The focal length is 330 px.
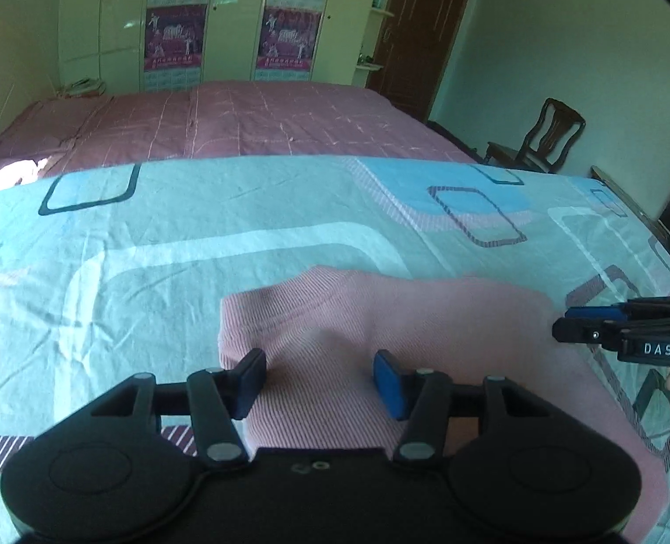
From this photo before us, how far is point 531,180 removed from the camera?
49.0 centimetres

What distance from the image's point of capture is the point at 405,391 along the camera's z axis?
104 mm

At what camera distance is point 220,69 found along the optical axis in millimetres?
1728

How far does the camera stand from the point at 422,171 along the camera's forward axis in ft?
1.241

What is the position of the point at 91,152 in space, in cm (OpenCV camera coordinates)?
(-78.8, -39.8, 79.2)

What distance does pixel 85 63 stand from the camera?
1263 millimetres

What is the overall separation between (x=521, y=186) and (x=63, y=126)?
151.4 cm

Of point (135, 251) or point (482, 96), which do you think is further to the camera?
point (482, 96)

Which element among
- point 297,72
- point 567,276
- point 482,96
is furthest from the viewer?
point 482,96

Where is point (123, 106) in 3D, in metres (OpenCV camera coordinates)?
(-0.944, -0.762, 1.107)

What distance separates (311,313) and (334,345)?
0.024 m

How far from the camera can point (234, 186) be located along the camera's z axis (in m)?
0.271

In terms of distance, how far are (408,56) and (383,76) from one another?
1.111ft

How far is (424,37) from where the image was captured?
242.5 cm

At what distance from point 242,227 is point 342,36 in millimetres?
2293

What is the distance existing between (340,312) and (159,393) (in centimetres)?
10.6

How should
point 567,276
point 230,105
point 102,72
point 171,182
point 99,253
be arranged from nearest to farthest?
1. point 99,253
2. point 171,182
3. point 567,276
4. point 230,105
5. point 102,72

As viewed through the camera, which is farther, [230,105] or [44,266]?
[230,105]

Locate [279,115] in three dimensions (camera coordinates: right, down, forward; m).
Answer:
(-0.194, -0.565, 1.070)

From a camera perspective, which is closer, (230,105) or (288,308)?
(288,308)

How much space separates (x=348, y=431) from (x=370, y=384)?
0.025 meters

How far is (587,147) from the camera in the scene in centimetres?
169.5

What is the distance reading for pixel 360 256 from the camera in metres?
0.240
